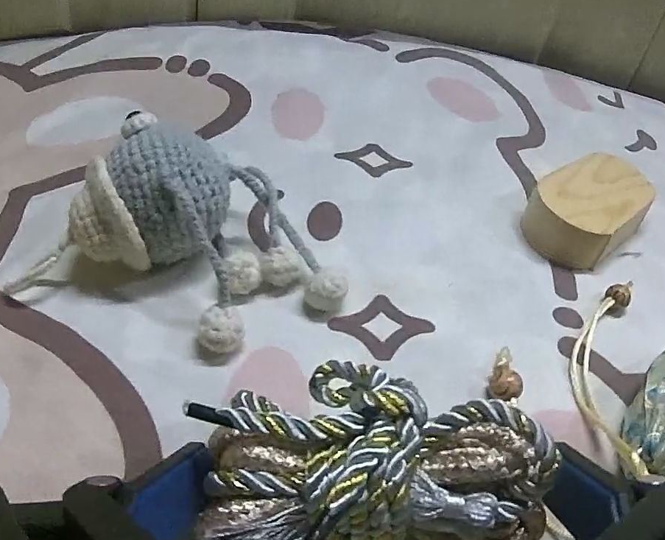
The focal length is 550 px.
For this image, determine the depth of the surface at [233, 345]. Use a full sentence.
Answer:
The range from the camera to the surface at [233, 345] is 0.177 metres.
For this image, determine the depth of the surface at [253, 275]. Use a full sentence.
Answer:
The range from the camera to the surface at [253, 275] is 0.190 metres.
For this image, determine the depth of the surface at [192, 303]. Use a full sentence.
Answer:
The range from the camera to the surface at [192, 303] is 0.189 metres.
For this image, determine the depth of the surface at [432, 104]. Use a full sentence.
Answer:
The range from the camera to the surface at [432, 104] is 0.302 metres.
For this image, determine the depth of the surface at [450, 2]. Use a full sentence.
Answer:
The range from the camera to the surface at [450, 2] is 0.347 metres.
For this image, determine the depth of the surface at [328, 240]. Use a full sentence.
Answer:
The range from the camera to the surface at [328, 240] is 0.218 metres.
